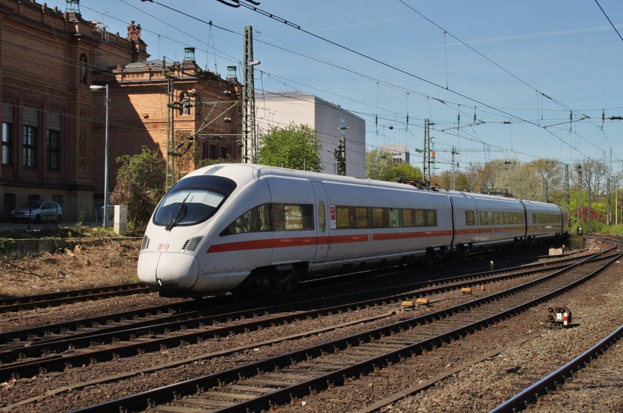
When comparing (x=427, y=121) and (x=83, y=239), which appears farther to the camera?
(x=427, y=121)

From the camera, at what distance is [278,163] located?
163ft

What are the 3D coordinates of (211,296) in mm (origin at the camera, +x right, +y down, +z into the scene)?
(-2360, 2115, 14188)

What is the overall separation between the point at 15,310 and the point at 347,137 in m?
65.5

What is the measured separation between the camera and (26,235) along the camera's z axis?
21453 millimetres

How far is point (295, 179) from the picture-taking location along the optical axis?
586 inches

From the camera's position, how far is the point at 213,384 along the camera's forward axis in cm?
723

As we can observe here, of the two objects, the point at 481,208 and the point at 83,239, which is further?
the point at 481,208

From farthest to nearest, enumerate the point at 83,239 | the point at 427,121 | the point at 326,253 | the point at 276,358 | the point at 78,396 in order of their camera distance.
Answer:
the point at 427,121
the point at 83,239
the point at 326,253
the point at 276,358
the point at 78,396

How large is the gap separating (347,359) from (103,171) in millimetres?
40794

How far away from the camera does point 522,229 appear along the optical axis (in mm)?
34594

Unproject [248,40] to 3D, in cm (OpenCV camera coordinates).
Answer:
(-236, -620, 2247)

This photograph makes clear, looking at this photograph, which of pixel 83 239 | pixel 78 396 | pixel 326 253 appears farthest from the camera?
pixel 83 239

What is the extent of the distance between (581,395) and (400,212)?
12673 mm

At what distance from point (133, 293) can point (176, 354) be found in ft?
24.3

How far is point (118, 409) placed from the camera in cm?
616

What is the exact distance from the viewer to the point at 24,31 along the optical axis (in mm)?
34188

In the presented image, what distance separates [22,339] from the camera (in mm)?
9820

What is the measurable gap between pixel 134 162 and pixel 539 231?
83.0 feet

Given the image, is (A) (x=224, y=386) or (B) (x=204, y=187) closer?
(A) (x=224, y=386)

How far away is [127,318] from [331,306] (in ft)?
14.0

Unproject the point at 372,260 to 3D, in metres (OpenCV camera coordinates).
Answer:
(1.82, 1.62, 17.94)

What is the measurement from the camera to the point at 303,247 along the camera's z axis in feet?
47.6
